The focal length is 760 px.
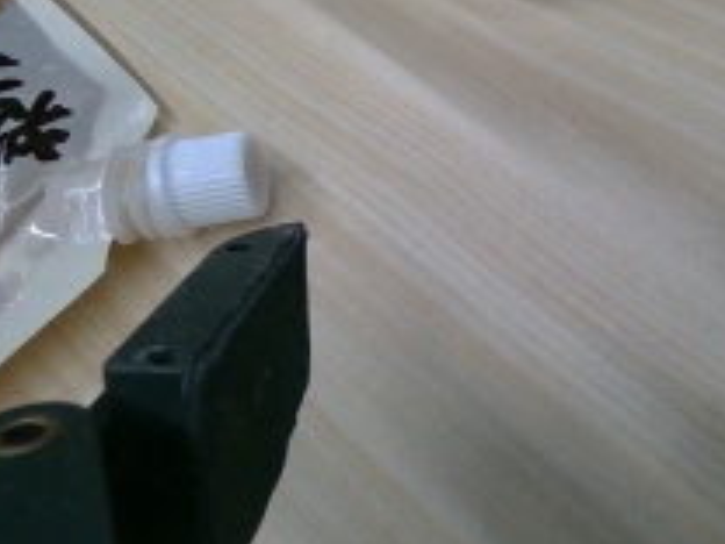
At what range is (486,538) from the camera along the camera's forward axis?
0.400 feet

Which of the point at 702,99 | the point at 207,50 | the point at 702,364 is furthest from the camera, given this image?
the point at 207,50

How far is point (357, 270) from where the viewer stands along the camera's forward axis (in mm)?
148

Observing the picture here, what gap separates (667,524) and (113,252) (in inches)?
4.63

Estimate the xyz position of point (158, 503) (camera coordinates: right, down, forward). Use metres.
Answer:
(-0.017, 0.020, 0.071)

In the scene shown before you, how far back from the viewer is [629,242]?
0.136 meters

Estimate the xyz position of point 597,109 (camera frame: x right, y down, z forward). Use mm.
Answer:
(48, -33, 149)

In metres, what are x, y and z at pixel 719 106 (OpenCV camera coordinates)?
(0.072, -0.033, 0.142)

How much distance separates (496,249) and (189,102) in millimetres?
80

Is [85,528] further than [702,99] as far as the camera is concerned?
No

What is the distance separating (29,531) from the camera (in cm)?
5.8

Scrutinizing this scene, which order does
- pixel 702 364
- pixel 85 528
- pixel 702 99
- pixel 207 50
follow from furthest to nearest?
pixel 207 50
pixel 702 99
pixel 702 364
pixel 85 528

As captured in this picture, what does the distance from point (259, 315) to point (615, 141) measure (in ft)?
0.305

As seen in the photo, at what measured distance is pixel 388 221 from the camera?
0.493ft

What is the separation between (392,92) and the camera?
0.164 m

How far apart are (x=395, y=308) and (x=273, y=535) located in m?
0.043

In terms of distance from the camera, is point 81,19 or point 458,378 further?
point 81,19

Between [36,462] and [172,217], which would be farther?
[172,217]

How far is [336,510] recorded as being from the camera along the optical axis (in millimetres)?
130

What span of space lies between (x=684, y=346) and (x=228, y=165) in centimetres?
8.9

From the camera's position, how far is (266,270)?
8.6cm

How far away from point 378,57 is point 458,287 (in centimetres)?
6.0

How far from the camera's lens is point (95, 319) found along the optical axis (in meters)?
0.158
